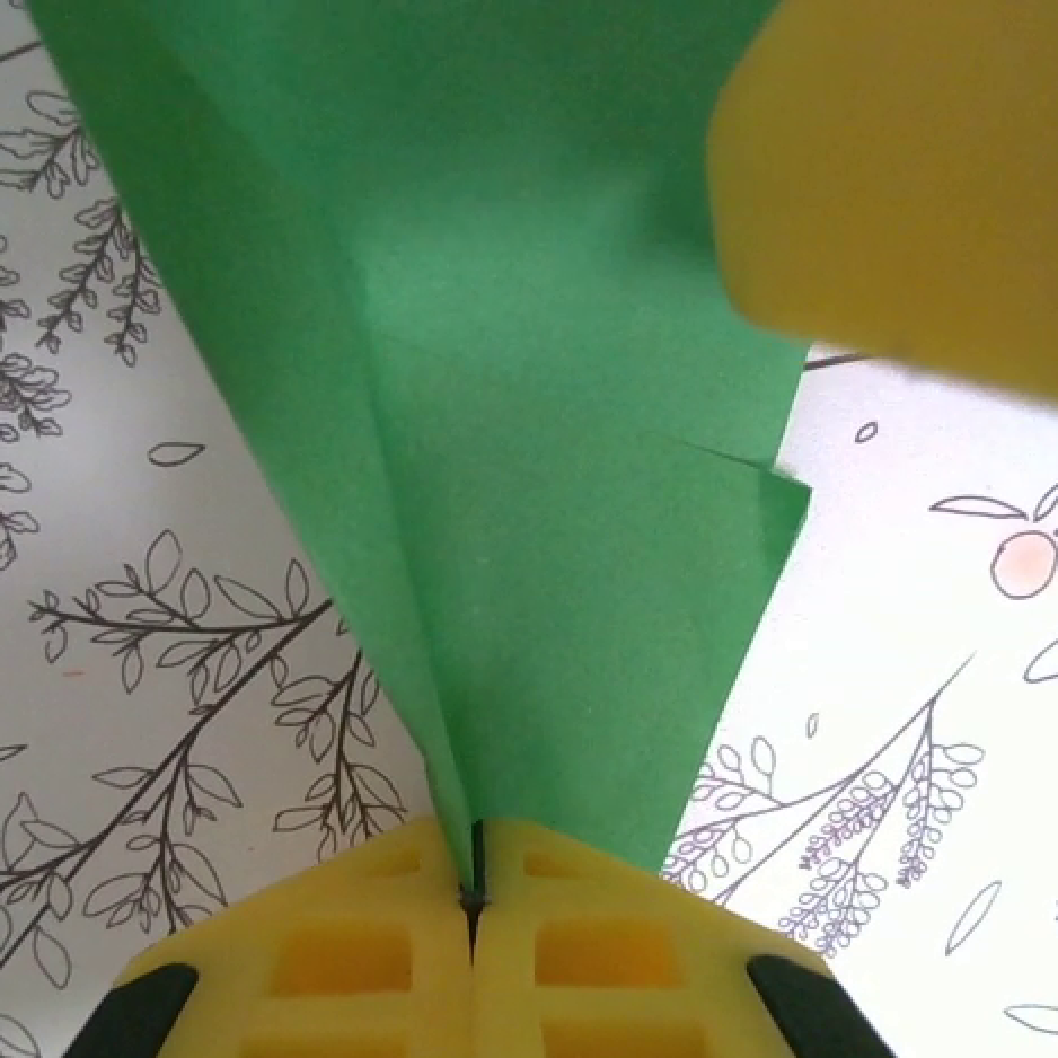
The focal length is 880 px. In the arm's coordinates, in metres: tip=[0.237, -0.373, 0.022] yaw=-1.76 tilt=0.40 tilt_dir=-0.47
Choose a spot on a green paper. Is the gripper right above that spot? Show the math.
Green paper: pixel (418, 215)
Spot straight below the gripper: (464, 841)
Offset right in the picture ~ -0.005 m
Offset up in the picture ~ 0.067 m
Picture right, in the arm's axes = (cos(yaw), sin(yaw)) = (cos(-1.76), sin(-1.76)) = (-0.188, -0.982)
Picture up, in the arm's axes = (-sin(yaw), cos(yaw)) = (0.982, -0.188)
Move = offset right * picture right + offset up * picture up = -0.005 * (-0.188, -0.982) + 0.067 * (0.982, -0.188) = (0.067, -0.008) m
Goal = tip + move = (0.237, -0.373) + (0.067, -0.008) = (0.304, -0.381) m
Length of the move = sqrt(0.067**2 + (-0.008)**2) = 0.067 m
Lined up (within 0.02 m)? 0.067 >= 0.02, so no
